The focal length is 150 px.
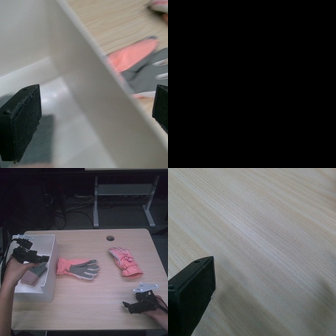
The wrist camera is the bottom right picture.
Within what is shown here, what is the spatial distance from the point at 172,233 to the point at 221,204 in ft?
0.159

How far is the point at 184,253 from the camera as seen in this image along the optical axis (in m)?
0.122

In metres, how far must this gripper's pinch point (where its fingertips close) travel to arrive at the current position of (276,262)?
0.004

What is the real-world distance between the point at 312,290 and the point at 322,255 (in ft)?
0.099

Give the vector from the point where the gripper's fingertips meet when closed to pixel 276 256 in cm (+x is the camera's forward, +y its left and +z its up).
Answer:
(0.6, -0.2, 0.5)

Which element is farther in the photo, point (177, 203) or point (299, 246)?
point (177, 203)

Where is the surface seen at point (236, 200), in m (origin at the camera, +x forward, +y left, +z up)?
(0.142, 0.014, 0.048)

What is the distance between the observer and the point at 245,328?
0.098 m

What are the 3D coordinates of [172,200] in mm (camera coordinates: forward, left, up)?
(145, 72, 47)

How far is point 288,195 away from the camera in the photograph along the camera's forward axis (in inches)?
5.58

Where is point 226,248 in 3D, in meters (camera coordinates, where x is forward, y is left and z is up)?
(0.122, 0.020, 0.002)

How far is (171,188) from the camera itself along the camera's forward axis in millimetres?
151

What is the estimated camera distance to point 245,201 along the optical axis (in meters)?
0.141

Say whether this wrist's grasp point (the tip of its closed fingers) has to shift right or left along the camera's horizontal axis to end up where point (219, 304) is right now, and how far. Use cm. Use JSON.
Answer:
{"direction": "left", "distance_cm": 4.0}

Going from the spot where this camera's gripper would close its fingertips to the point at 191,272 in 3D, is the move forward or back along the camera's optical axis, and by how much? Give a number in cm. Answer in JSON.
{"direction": "back", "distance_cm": 4.1}

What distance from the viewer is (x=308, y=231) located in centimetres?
12.5

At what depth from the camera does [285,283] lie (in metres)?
0.109

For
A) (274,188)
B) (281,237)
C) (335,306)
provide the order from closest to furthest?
(335,306)
(281,237)
(274,188)

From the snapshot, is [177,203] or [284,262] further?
[177,203]

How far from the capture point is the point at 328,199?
13.8 cm

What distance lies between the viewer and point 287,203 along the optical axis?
0.138 metres

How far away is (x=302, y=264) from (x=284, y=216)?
46 millimetres

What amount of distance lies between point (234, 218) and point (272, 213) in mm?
34

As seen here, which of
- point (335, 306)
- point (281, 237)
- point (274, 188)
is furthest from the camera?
point (274, 188)

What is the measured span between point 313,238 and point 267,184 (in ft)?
0.235

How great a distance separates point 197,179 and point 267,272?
117 millimetres

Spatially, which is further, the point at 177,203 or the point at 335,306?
the point at 177,203
